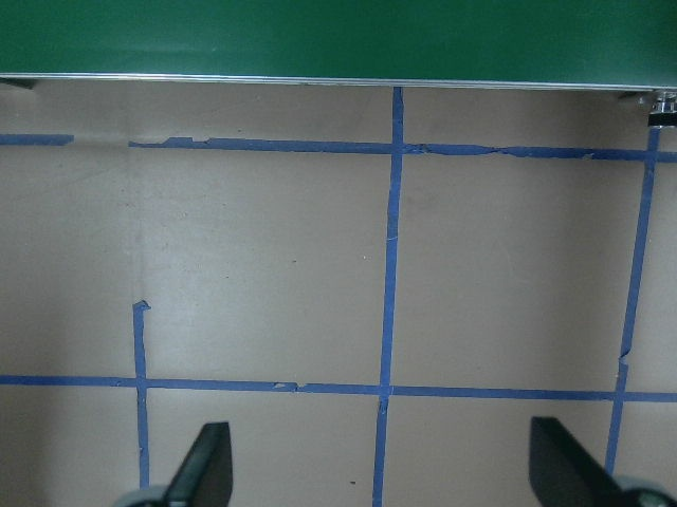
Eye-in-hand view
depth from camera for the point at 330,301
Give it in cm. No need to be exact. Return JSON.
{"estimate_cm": 48}
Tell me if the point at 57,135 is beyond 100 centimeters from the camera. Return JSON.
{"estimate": false}
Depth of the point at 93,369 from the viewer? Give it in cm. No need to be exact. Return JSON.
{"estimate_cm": 49}
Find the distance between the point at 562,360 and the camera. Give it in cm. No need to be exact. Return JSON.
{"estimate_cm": 49}
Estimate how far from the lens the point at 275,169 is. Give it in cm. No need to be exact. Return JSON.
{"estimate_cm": 46}
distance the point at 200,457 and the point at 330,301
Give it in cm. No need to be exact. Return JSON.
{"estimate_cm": 36}
